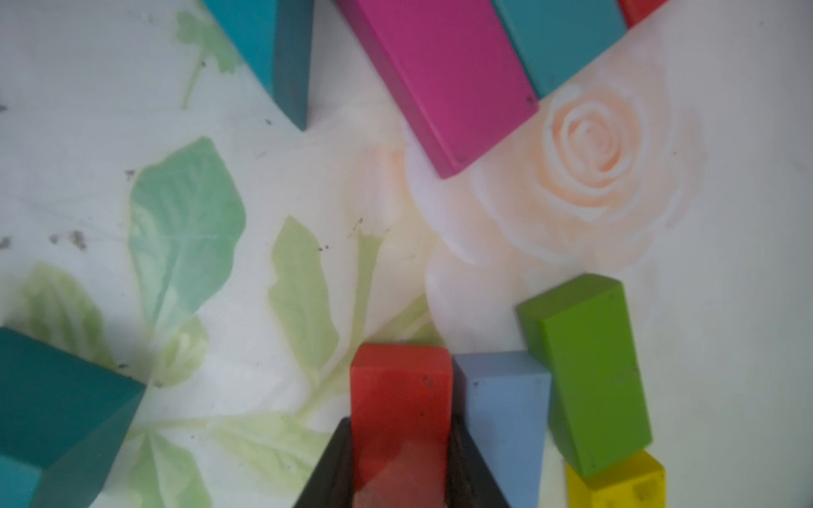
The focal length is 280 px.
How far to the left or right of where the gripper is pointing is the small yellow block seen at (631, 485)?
84 mm right.
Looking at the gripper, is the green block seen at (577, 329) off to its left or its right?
Right.
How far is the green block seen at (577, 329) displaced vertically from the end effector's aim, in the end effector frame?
29 mm up.
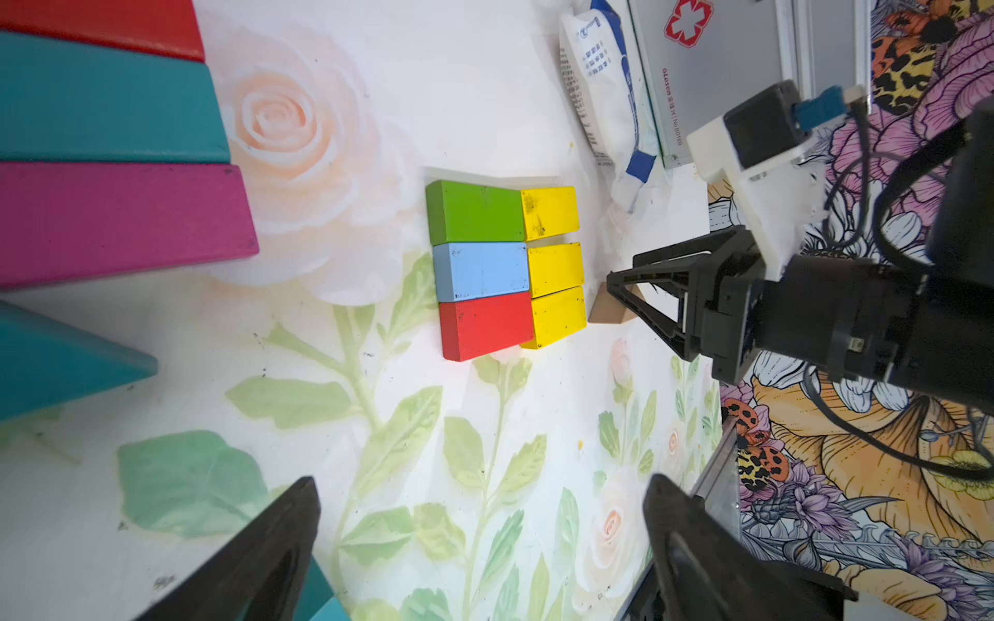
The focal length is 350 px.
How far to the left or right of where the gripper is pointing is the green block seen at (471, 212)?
8 mm left.
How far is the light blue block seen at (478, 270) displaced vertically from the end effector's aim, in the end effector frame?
15 mm up.
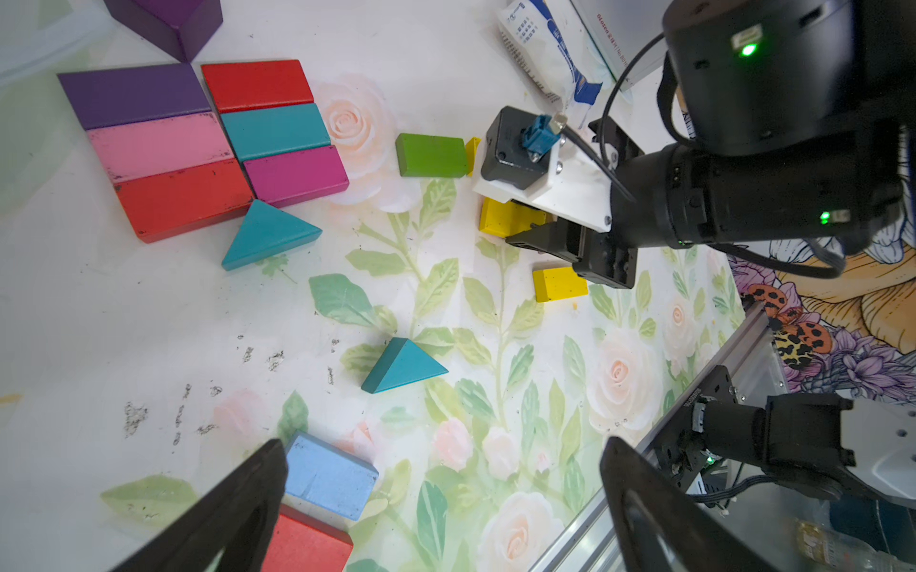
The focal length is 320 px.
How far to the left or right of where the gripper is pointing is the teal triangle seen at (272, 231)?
105 mm left.
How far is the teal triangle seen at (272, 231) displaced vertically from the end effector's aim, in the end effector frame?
24 mm up.
